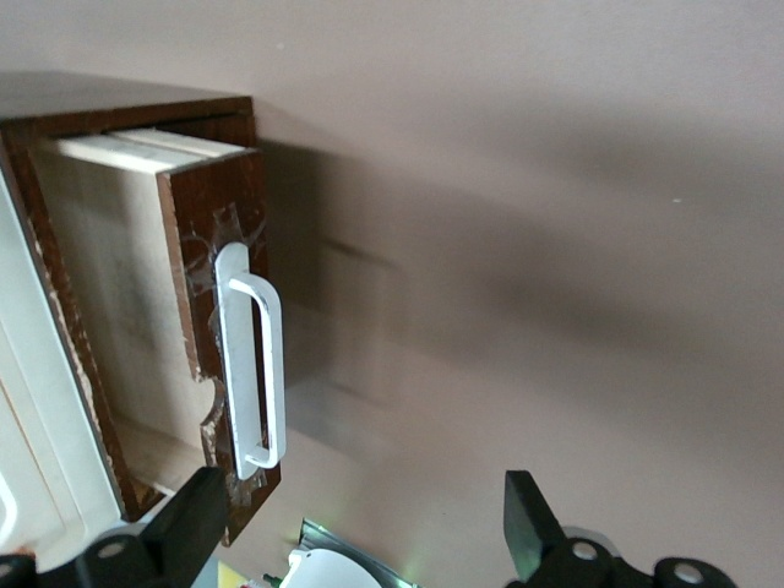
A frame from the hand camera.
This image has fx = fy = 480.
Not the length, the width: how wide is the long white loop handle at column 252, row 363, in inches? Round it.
about 2 inches
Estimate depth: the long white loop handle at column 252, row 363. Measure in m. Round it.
about 0.37 metres
